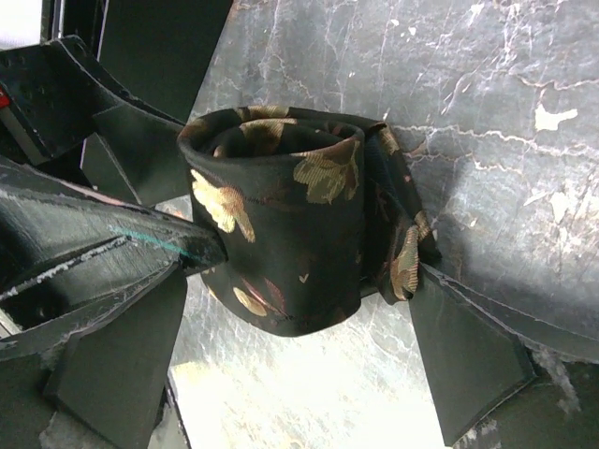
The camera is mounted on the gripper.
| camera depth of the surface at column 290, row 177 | 121 millimetres. |
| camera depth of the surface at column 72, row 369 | 76 millimetres. |
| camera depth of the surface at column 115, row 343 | 93 millimetres. |
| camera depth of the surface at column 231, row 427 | 286 millimetres. |
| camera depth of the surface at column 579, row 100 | 109 millimetres. |
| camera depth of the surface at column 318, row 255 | 135 millimetres. |
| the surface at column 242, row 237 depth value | 138 millimetres. |
